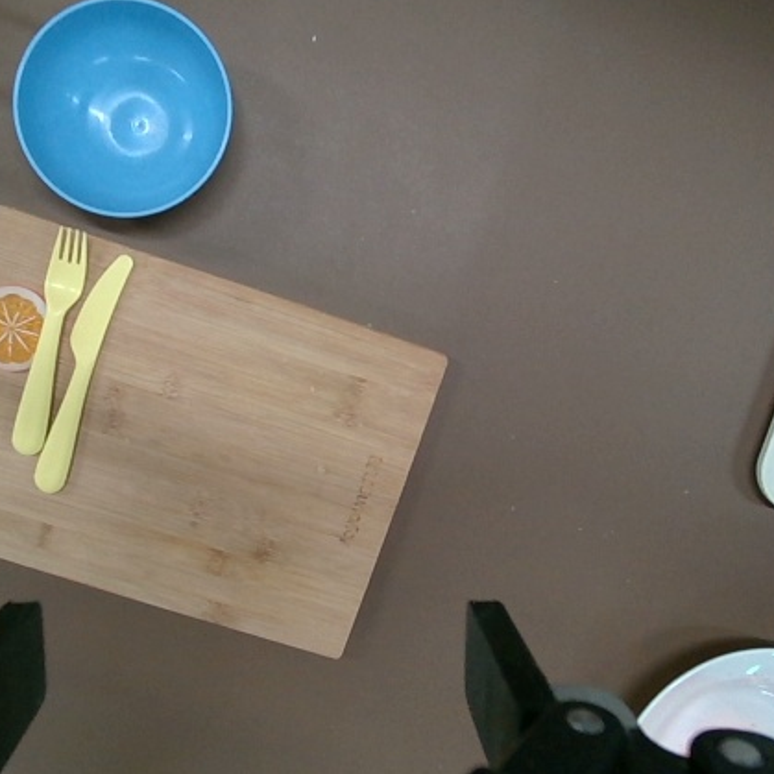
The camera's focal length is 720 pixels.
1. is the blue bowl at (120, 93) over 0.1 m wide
Yes.
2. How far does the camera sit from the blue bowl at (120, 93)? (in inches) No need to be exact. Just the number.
19
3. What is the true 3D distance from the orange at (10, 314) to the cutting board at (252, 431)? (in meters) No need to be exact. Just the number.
0.18
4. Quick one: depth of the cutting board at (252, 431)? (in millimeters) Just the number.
506
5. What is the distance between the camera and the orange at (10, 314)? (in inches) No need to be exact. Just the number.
19
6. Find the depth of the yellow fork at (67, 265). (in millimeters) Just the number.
487
